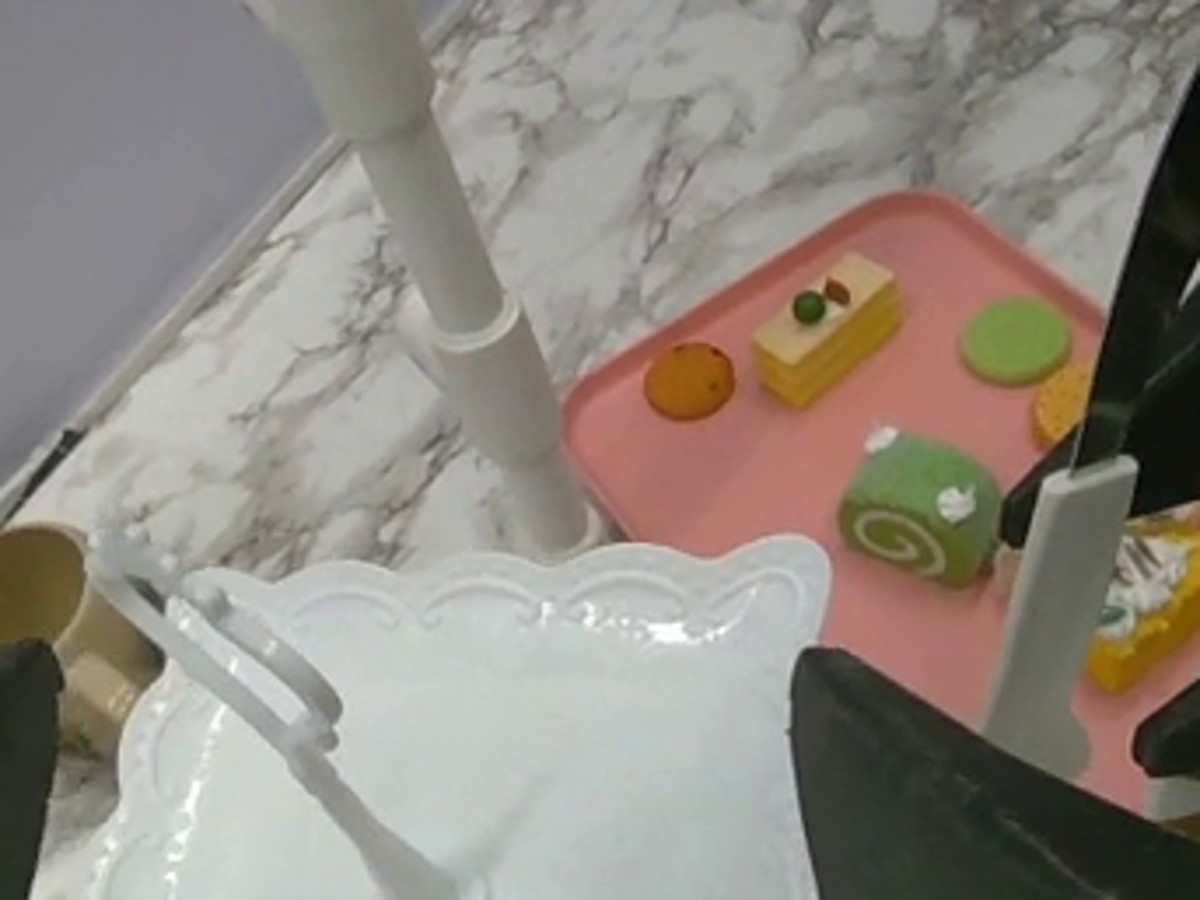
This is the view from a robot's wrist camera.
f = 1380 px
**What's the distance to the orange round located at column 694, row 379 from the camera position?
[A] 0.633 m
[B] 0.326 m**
[A]

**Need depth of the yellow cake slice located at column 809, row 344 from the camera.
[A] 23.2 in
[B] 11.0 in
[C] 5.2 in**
[A]

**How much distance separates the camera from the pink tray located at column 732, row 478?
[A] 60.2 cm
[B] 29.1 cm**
[A]

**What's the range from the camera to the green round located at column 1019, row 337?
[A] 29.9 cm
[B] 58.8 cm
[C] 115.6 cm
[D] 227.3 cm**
[B]

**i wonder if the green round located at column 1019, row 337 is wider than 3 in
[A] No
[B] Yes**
[A]

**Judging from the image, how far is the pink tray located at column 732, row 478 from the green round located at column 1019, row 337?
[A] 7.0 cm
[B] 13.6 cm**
[B]

